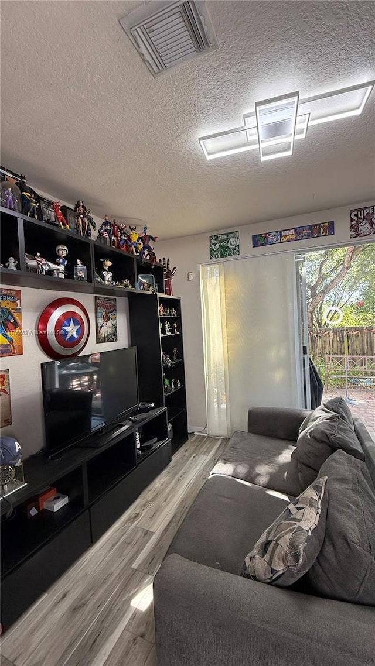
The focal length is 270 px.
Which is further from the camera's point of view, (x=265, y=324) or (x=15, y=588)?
(x=265, y=324)

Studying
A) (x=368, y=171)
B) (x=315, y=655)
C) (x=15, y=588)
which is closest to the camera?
(x=315, y=655)

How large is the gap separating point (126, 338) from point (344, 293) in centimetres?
305

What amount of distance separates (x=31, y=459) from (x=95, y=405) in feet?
1.67

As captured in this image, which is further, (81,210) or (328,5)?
(81,210)

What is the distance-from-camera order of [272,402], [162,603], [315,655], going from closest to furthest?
[315,655], [162,603], [272,402]

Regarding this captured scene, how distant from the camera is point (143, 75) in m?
1.16

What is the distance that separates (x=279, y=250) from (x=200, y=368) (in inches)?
65.8

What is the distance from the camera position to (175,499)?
212 centimetres

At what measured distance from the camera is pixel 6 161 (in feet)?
5.53

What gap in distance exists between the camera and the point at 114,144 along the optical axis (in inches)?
61.9

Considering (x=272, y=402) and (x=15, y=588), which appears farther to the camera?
(x=272, y=402)

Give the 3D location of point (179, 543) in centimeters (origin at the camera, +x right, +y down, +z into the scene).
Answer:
(-4, 98, 124)

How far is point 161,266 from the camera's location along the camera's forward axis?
298 cm

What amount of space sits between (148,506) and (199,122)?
2.59 m

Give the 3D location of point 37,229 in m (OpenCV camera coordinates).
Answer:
(-0.94, -0.65, 1.68)

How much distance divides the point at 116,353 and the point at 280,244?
2.10m

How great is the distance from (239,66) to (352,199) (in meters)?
1.92

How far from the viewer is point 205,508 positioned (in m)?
1.46

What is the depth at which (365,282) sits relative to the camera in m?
3.43

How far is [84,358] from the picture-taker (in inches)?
77.5

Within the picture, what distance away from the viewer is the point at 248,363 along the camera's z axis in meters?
3.13

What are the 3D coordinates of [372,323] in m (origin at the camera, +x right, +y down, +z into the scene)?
(2.65, -0.14, 3.82)
